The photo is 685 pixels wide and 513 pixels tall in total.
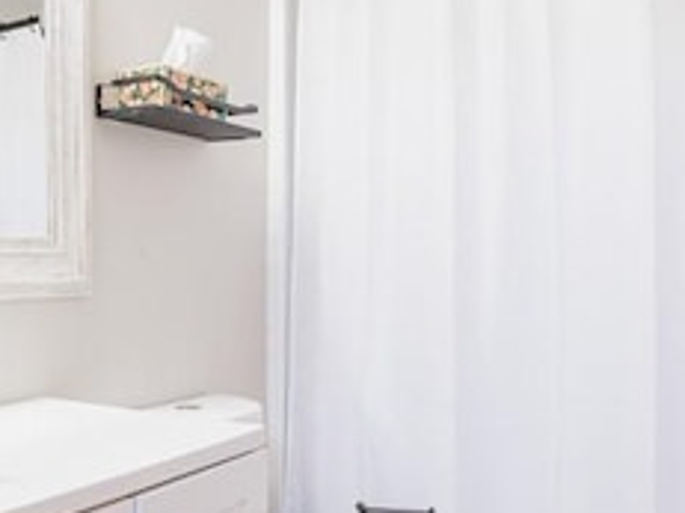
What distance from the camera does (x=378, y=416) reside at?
2182mm

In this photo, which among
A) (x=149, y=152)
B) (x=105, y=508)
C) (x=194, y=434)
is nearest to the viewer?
(x=105, y=508)

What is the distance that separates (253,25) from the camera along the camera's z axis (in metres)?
2.24

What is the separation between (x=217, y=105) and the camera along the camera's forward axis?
1805 millimetres

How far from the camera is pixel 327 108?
2288mm

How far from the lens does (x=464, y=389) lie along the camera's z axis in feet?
6.90

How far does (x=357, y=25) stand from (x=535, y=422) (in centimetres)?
113

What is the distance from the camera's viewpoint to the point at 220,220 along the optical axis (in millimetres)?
2104

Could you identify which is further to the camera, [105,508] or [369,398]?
[369,398]

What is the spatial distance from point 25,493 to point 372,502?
145cm

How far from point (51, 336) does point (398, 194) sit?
1.01 m

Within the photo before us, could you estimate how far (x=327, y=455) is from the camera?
2.24m

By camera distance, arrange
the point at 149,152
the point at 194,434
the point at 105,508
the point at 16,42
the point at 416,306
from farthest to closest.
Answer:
1. the point at 416,306
2. the point at 149,152
3. the point at 16,42
4. the point at 194,434
5. the point at 105,508

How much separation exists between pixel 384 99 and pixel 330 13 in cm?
29

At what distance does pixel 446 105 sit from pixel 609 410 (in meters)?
0.83

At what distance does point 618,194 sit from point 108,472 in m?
1.41

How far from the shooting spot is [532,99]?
206cm

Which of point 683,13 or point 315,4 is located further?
point 315,4

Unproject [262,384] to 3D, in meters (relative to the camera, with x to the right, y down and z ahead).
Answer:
(-0.24, 0.36, 2.29)

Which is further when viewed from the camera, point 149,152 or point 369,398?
point 369,398

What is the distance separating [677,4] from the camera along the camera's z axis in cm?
193

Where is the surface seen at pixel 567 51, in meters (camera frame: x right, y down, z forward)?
(0.51, -0.48, 2.02)

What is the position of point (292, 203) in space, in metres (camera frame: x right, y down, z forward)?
(-0.16, -0.15, 2.32)
